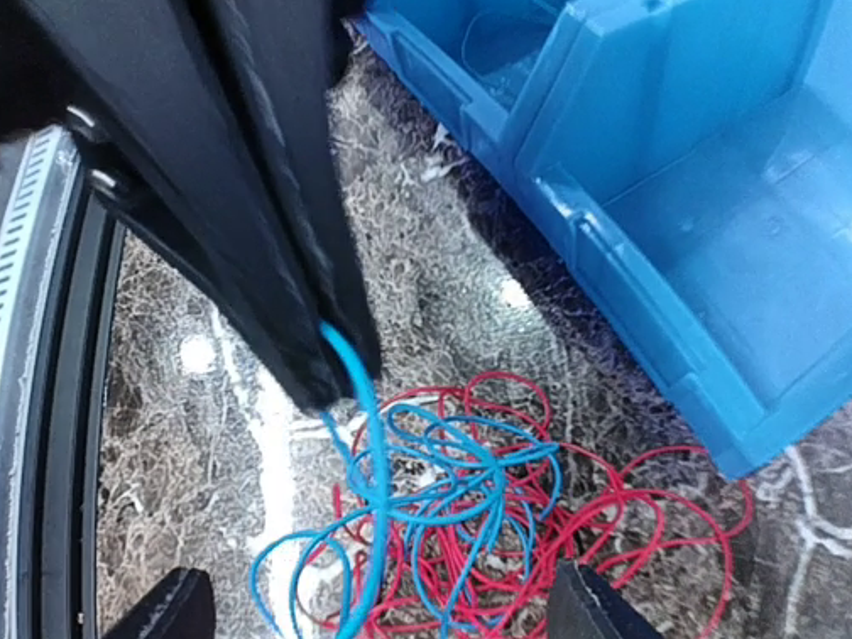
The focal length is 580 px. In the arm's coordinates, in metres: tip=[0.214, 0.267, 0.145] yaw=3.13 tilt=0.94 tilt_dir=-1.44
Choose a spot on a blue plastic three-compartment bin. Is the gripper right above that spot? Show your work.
Blue plastic three-compartment bin: at (692, 80)
Spot straight below the gripper: (447, 589)
Offset right in the image ≈ 0.130 m
Offset up in the image ≈ 0.195 m
Image right, in the arm's axes = (cos(yaw), sin(yaw)) = (cos(3.13), sin(3.13)) = (-1.000, 0.012)
Image up, in the arm's axes = (-sin(yaw), cos(yaw)) = (-0.012, -1.000)
Move = offset right × image right + offset up × image up = 0.130 × (-1.000, 0.012) + 0.195 × (-0.012, -1.000) = (-0.132, -0.193) m
New position = tip + move = (0.214, 0.267) + (-0.132, -0.193) = (0.082, 0.074) m
Distance to move = √((-0.132)² + (-0.193)²) = 0.234 m
Lined up (within 0.02 m)? 0.234 ≥ 0.02, so no
